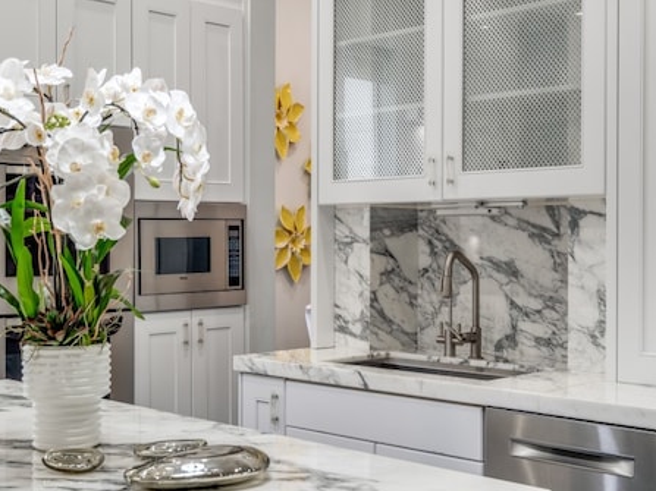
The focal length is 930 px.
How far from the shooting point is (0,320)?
11.4ft

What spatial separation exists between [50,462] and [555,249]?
202 centimetres

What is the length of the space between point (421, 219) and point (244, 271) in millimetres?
1106

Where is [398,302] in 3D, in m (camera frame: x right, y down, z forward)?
(0.27, 0.22, 3.52)

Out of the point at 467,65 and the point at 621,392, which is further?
the point at 467,65

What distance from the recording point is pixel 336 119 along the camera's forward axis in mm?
3455

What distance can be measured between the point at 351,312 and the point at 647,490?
1550mm

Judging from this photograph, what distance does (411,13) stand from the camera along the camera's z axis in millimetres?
3175

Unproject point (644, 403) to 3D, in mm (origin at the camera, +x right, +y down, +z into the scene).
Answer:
(780, 390, 2259)

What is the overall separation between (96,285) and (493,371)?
5.76 feet

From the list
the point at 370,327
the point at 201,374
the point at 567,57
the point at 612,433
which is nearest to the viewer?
the point at 612,433

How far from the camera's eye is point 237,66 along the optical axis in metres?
4.35

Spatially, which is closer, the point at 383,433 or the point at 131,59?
the point at 383,433

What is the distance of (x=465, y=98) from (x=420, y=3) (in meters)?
0.39

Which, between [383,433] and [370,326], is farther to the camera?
[370,326]

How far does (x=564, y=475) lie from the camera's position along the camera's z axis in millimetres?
2372

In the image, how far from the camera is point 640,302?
8.38 feet

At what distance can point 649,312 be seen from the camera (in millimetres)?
2544

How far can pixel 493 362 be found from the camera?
3.08m

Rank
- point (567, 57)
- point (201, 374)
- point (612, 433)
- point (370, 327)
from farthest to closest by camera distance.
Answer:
point (201, 374) → point (370, 327) → point (567, 57) → point (612, 433)

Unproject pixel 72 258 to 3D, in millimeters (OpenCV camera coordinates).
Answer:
(-446, 23, 1632)

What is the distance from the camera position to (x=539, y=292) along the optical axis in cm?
314

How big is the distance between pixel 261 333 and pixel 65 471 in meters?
2.95
